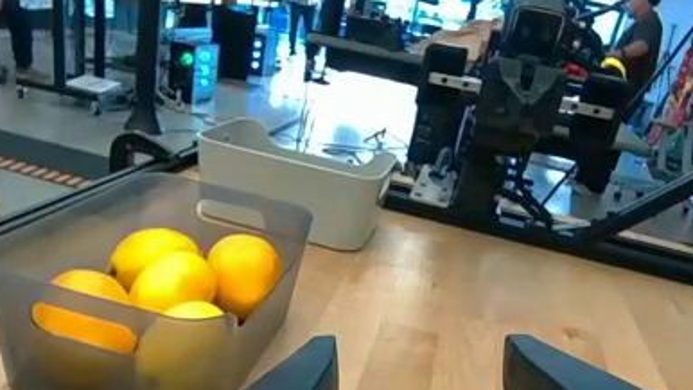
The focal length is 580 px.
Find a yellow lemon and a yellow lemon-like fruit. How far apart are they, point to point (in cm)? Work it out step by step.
Yellow lemon: at (243, 256), depth ≈ 40.4 cm
Yellow lemon-like fruit: at (175, 281), depth ≈ 36.2 cm
Difference across the image ≈ 3.8 cm
Depth difference = 40.4 - 36.2 = 4.2 cm
Distance = √(difference across the image² + depth difference²) = √(3.8² + 4.2²) = 5.7 cm
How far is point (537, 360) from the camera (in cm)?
9.2
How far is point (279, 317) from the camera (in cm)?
41.2
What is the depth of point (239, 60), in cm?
490.2
